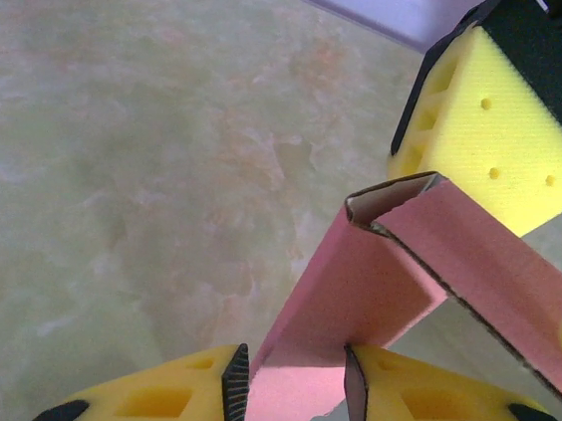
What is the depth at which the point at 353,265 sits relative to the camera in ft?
0.219

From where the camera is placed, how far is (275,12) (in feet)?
1.415

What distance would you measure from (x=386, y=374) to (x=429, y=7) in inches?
22.91

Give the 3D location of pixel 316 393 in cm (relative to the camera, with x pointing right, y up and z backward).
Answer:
(0.9, -4.7, -9.9)

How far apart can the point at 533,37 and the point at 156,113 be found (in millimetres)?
224

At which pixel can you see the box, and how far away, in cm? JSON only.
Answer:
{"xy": [372, 277], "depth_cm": 6.8}

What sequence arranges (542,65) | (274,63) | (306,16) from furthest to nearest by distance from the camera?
(306,16) > (274,63) > (542,65)

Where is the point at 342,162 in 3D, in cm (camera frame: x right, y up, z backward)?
(4.5, 3.5, -28.6)

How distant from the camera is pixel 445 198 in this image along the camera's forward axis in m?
0.065

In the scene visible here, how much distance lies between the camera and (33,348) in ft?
0.505

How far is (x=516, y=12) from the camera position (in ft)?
0.322

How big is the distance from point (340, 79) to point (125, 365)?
1.012 ft

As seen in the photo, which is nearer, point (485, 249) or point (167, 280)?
point (485, 249)

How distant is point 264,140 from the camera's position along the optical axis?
278 mm

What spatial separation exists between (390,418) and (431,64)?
100mm

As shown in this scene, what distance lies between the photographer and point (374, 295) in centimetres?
7.1

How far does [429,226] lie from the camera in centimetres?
6.0

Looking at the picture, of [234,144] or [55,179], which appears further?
[234,144]
